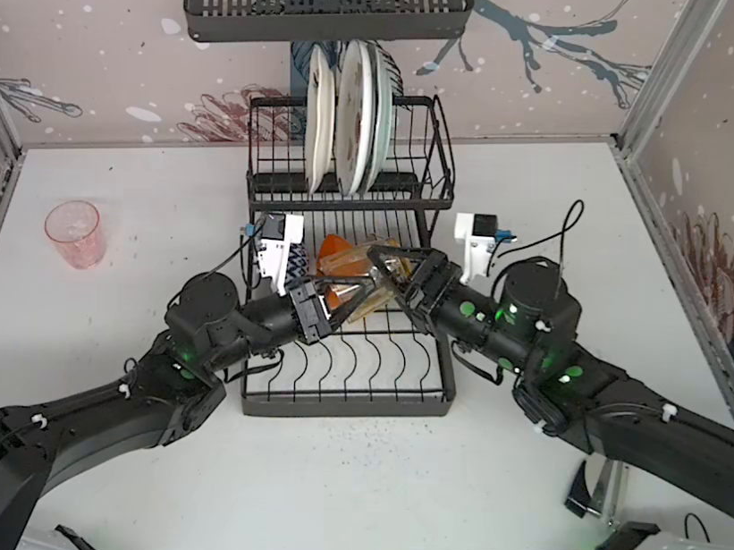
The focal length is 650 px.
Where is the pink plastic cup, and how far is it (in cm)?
(78, 229), 102.1 cm
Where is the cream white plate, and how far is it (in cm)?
(320, 90), 76.2 cm
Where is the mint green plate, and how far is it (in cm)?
(371, 80), 76.8 cm
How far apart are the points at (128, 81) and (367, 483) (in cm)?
77.7
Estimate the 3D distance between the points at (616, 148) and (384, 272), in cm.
77.1
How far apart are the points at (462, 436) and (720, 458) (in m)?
0.416
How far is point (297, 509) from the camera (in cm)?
83.2
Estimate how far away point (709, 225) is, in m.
1.036
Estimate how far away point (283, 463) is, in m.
0.862
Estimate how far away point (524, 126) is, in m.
1.255
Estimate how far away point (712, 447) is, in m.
0.506
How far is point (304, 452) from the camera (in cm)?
87.3
